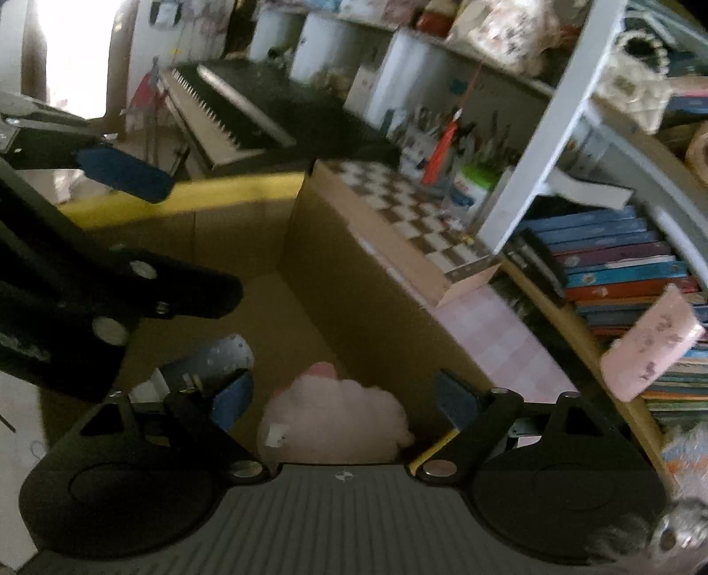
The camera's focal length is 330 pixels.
Looking through the camera, the spot at pixel (125, 424) is about 0.062 m away.
The camera is separated from the spot at pixel (241, 320) by 0.293 m.
From the camera, the spot at pixel (482, 252) is more distant than the spot at pixel (296, 565) by 0.399 m.
The depth of the spot at pixel (325, 90) is 0.851 m.
